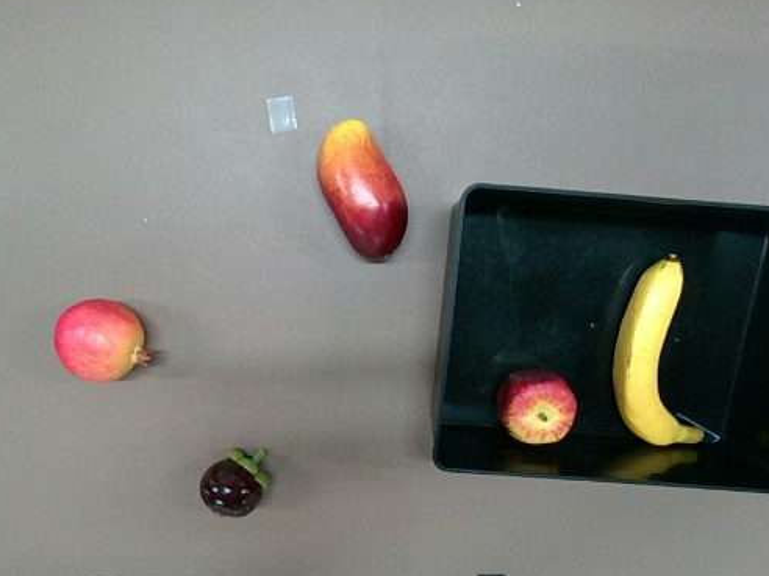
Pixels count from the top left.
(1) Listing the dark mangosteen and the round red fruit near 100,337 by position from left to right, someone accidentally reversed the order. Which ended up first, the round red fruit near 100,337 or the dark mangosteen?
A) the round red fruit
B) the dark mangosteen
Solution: B
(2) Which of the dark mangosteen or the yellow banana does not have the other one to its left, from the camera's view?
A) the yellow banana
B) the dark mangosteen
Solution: B
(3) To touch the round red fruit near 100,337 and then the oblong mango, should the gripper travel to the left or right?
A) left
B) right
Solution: B
